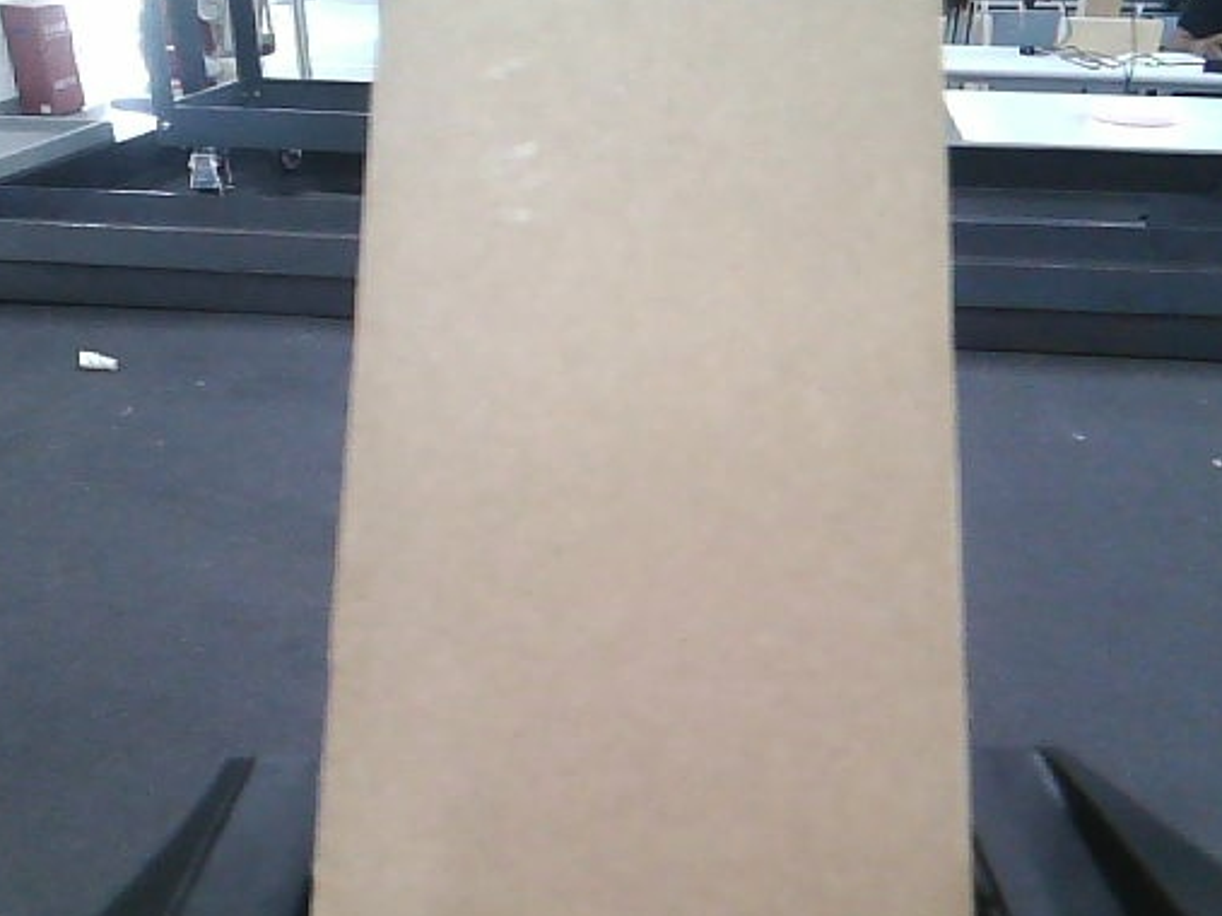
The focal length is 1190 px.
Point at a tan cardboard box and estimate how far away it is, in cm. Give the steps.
Location: (654, 572)
Edge pixels: (338, 544), (960, 544)
Span in pixels = 960 − 338 = 622 px
True span ≈ 4.5 cm
Distance from the camera = focal length × true span / span in pixels = 1190 × 4.5 / 622 = 8.6 cm
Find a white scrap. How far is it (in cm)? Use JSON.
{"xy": [95, 360], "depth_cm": 103.5}
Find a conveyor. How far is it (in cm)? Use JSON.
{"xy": [78, 572], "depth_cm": 73.6}
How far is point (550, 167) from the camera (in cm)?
9.1
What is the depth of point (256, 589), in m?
0.723
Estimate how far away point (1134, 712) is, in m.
0.622
